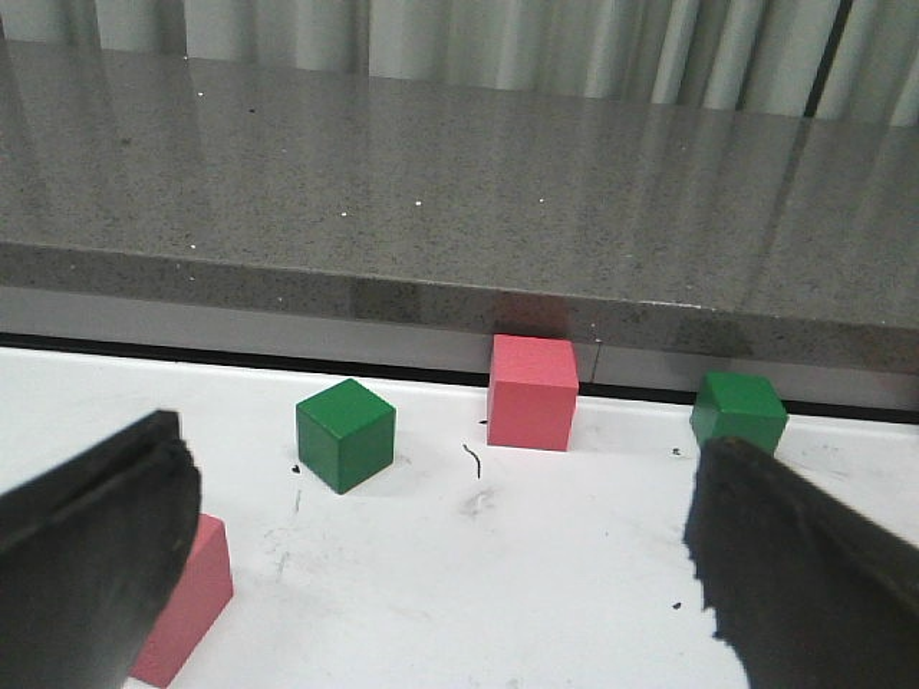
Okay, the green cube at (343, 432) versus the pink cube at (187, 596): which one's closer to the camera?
pink cube
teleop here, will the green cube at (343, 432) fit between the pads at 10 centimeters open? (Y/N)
Y
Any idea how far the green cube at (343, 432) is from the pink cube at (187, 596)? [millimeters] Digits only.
132
